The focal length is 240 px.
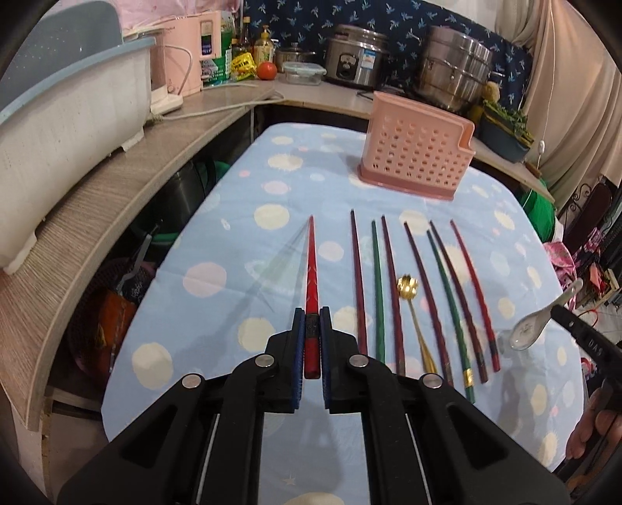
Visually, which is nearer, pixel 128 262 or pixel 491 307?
pixel 491 307

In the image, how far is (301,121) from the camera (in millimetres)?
613

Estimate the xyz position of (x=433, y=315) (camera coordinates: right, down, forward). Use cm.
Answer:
(13.3, 6.9, 23.0)

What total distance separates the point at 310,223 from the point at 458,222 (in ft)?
0.817

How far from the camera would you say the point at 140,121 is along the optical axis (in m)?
0.264

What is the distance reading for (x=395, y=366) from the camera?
0.196 meters

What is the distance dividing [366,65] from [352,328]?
86.8 cm

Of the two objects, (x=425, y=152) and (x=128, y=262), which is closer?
(x=425, y=152)

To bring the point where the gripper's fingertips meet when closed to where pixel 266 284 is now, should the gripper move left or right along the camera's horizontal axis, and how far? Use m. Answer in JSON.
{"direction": "left", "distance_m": 0.046}

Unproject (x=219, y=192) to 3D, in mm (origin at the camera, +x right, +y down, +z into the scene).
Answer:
(-136, -88, 325)

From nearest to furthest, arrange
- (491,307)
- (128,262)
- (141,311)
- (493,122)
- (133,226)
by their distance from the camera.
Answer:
1. (141,311)
2. (491,307)
3. (128,262)
4. (133,226)
5. (493,122)

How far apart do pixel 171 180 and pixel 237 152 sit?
0.890 feet

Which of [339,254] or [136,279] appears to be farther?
[136,279]

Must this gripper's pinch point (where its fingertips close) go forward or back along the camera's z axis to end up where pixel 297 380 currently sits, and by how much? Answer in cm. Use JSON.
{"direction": "back", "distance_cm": 6.3}

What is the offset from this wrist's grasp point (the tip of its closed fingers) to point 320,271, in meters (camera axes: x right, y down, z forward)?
(0.009, -0.014, 0.127)

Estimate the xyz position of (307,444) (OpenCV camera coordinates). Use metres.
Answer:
(-0.003, 0.155, 0.147)

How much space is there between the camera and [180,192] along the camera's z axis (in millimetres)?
476

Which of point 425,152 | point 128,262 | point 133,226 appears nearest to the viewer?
point 425,152

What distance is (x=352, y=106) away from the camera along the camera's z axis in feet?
1.858

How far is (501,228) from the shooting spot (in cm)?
35.1

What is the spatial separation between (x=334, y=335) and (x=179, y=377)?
0.543ft

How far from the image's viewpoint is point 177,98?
1.238 ft

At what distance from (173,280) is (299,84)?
75.6cm

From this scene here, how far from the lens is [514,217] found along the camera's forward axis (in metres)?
0.395

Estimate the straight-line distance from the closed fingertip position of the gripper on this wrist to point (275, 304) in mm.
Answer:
103

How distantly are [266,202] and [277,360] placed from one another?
0.880ft

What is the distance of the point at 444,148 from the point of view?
0.305 meters
